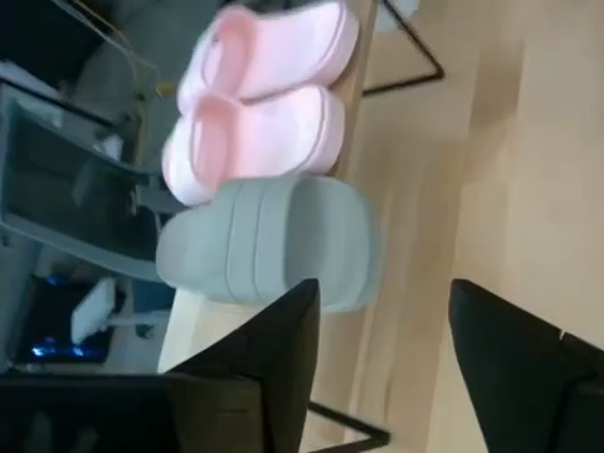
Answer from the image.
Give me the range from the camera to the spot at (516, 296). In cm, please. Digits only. 34.4
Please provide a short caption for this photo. Gripper approaching pastel slippers
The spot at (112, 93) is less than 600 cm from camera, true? Yes
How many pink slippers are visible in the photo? There are two pink slippers.
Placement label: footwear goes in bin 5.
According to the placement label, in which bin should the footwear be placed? Bin 5
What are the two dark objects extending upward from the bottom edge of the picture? They are the fingers of a gripper.
